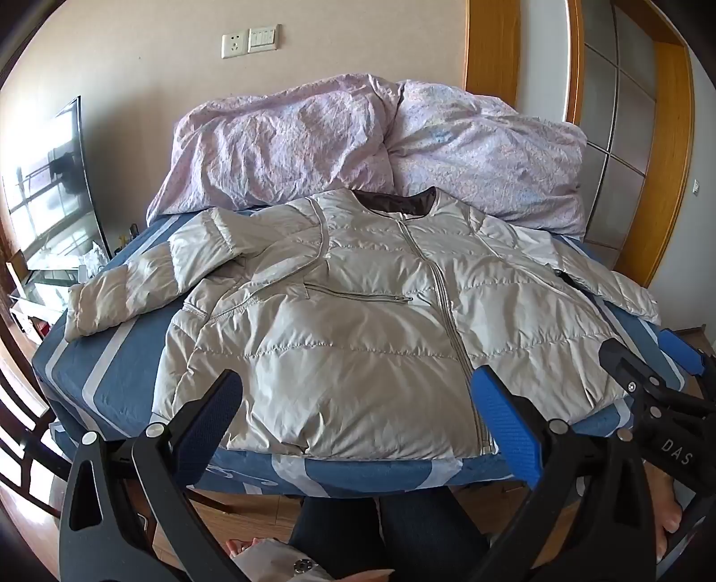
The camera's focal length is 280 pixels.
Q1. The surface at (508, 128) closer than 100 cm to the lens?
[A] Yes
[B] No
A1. [A] Yes

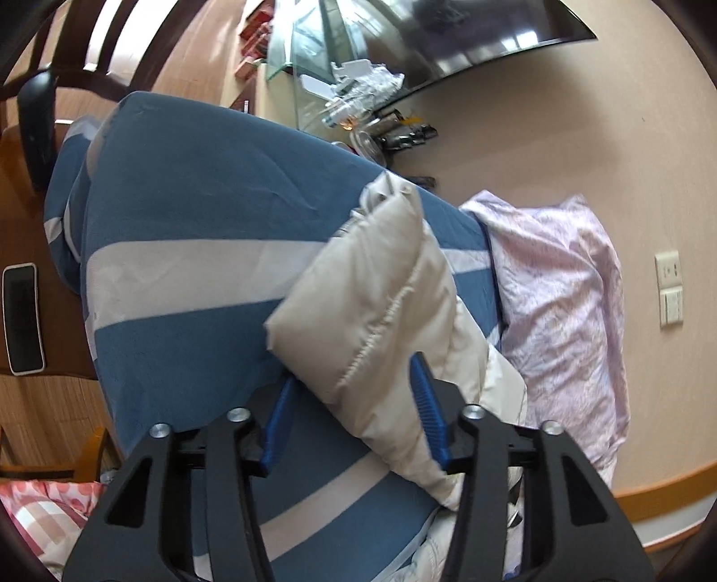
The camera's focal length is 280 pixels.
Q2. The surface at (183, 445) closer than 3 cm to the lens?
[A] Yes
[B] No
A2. [B] No

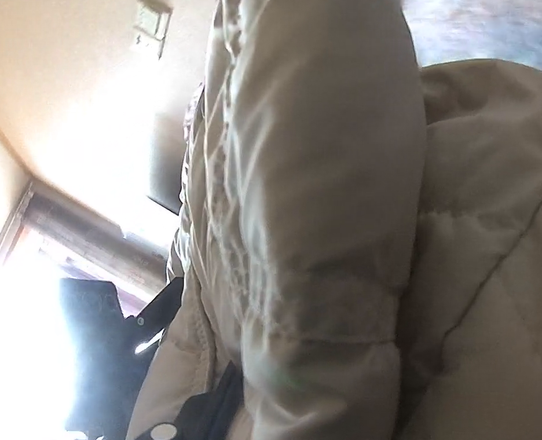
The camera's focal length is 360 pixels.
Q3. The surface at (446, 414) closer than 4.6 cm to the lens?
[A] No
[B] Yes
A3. [A] No

